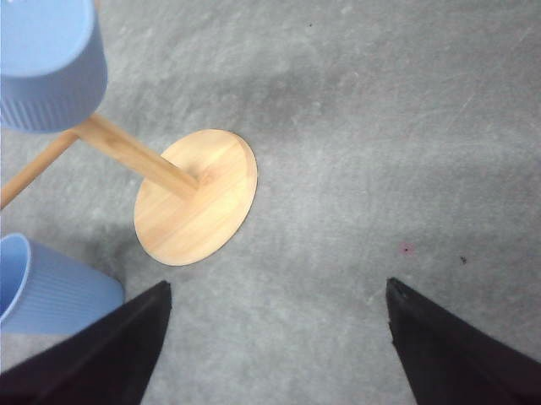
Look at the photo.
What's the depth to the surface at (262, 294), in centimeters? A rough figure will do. 31 centimeters
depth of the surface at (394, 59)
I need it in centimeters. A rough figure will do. 35 centimeters
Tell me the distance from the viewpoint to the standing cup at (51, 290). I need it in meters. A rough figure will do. 0.31 meters
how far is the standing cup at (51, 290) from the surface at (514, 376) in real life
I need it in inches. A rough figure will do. 13 inches
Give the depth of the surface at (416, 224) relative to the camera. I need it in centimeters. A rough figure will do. 28 centimeters
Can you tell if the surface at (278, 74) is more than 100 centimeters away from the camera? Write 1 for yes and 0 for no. 0
